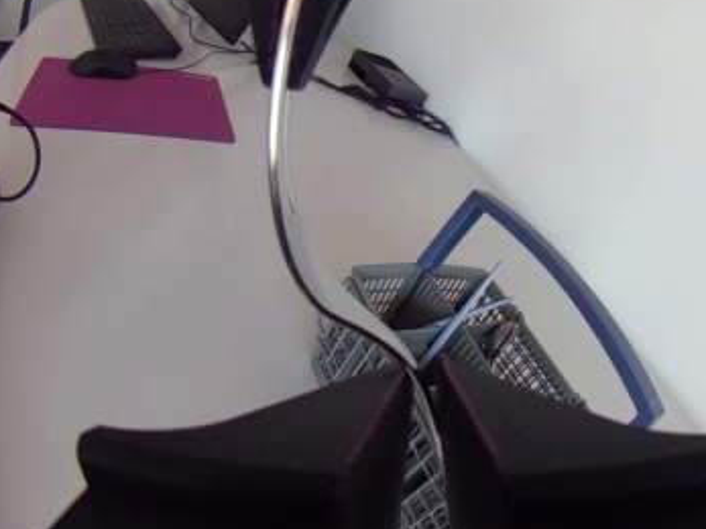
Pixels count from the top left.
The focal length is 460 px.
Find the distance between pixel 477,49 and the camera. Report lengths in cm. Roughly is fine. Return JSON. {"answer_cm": 100}
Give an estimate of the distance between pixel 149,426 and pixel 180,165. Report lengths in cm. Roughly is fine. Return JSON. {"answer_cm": 36}
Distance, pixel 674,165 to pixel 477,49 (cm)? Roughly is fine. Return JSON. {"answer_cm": 57}
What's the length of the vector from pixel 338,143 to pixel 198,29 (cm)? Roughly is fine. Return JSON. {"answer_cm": 55}
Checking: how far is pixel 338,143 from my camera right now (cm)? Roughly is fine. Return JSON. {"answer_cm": 80}
